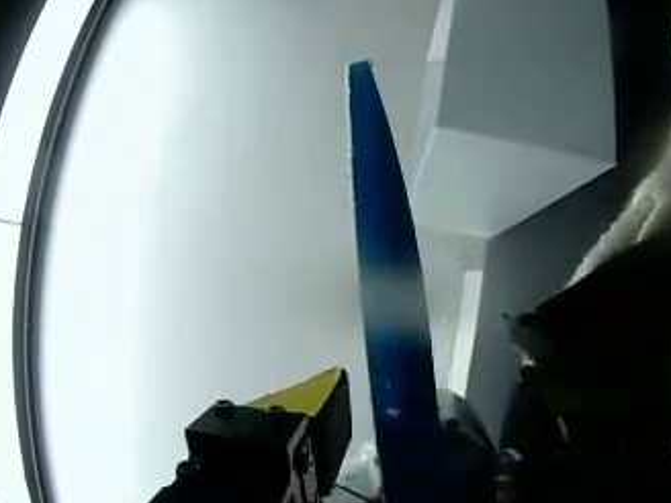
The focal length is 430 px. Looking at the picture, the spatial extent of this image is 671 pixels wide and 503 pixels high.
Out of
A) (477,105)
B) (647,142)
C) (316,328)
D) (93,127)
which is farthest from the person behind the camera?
(93,127)

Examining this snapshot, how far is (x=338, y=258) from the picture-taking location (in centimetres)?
157.5

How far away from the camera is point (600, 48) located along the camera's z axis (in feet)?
0.903

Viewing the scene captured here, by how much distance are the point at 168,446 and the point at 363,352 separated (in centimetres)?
96.1

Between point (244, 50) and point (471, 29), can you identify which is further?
point (244, 50)

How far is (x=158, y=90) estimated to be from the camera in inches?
67.26

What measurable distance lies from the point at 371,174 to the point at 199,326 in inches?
65.68

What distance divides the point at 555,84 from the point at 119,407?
6.484 feet

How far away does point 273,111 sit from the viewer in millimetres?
1631

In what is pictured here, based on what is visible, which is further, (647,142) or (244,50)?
(244,50)

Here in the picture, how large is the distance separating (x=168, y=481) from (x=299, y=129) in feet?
5.230

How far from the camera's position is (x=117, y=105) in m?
1.735

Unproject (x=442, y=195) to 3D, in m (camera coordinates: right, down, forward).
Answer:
(0.110, -0.058, 0.434)

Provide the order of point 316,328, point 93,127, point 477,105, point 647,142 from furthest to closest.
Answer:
point 93,127, point 316,328, point 477,105, point 647,142

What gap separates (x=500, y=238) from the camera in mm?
574

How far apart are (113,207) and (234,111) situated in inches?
26.53

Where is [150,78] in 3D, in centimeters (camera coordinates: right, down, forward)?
(-87.4, -73.8, 171.9)

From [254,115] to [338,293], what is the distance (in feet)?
2.502

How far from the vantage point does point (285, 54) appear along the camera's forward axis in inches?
64.44

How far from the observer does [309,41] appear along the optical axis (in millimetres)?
1626

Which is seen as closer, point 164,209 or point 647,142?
point 647,142

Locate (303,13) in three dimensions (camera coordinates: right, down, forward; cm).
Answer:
(-17.9, -99.2, 163.6)

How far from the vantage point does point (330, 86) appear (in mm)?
1605
